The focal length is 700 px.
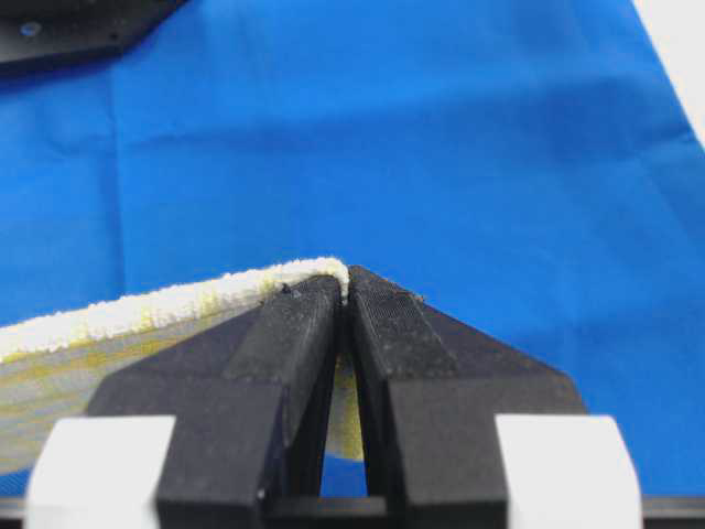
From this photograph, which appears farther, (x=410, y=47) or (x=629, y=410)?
(x=410, y=47)

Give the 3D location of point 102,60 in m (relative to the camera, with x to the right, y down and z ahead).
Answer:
(-0.131, -0.111, 0.386)

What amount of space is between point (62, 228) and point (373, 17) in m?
0.207

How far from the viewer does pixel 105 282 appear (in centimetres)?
30.7

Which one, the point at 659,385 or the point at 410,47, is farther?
the point at 410,47

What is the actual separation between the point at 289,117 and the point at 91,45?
0.120 metres

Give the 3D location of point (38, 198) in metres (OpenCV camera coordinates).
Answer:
(-0.144, -0.029, 0.332)

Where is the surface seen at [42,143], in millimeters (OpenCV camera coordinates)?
(-150, -59, 352)

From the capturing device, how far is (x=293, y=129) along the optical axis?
1.158 ft

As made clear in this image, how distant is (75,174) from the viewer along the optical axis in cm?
34.0

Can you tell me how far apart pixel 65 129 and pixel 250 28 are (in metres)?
0.118

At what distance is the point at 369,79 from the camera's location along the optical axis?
36.8cm

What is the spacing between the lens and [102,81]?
377mm

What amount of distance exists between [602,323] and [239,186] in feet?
0.571

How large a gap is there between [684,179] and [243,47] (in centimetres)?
23.8

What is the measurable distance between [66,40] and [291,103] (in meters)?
0.132

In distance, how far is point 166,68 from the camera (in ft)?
1.260

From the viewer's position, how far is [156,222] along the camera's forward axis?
323 mm

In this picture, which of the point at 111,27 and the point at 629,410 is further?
the point at 111,27

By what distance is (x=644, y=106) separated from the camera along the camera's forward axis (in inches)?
13.73

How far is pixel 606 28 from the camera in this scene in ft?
1.259
